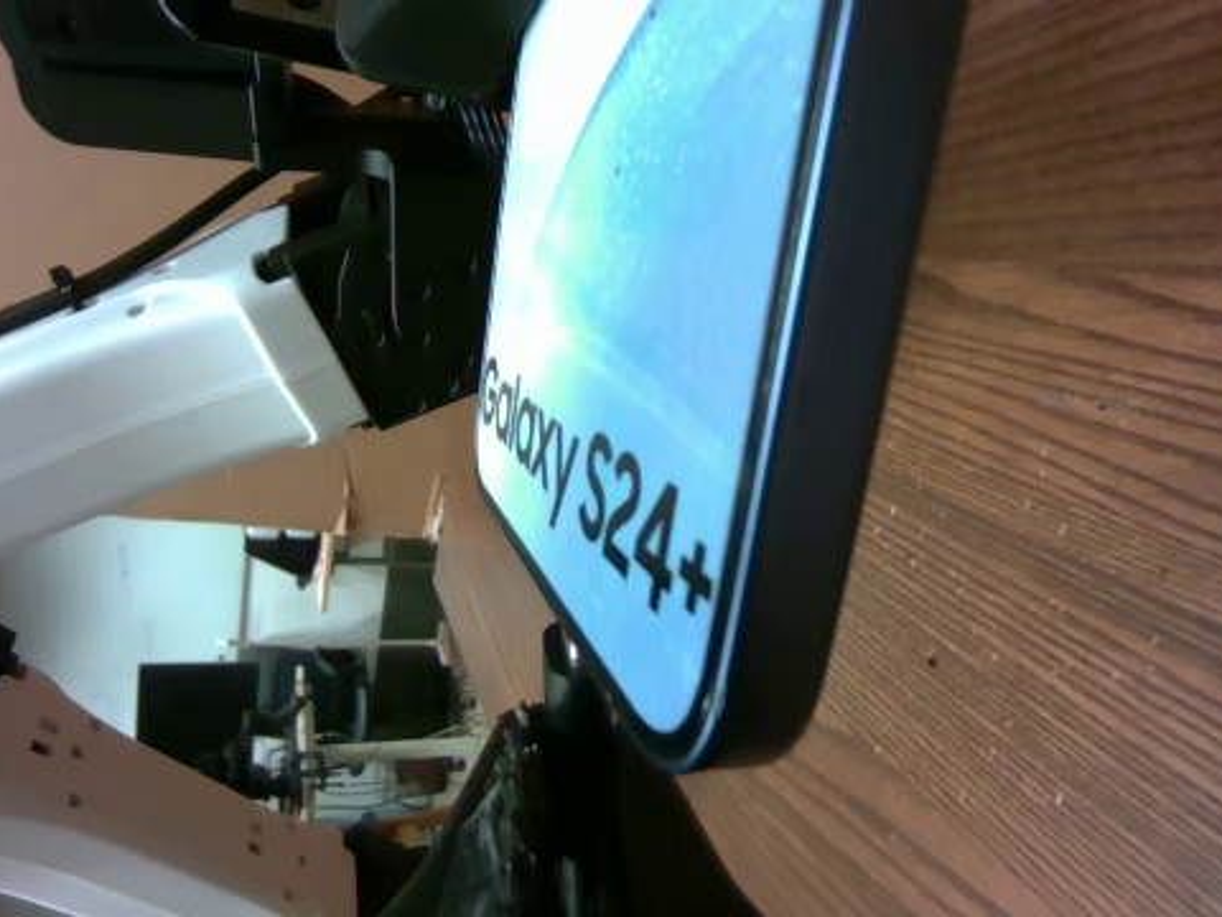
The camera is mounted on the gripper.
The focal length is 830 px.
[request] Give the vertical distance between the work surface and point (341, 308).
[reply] about 7.2 in
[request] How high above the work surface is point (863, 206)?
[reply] about 6.7 in
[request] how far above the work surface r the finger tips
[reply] about 6.3 in
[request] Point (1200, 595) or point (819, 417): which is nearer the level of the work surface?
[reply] point (1200, 595)
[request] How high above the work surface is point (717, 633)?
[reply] about 6.8 in
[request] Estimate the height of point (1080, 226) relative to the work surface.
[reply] about 0.0 in
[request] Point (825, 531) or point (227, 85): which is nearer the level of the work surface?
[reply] point (825, 531)
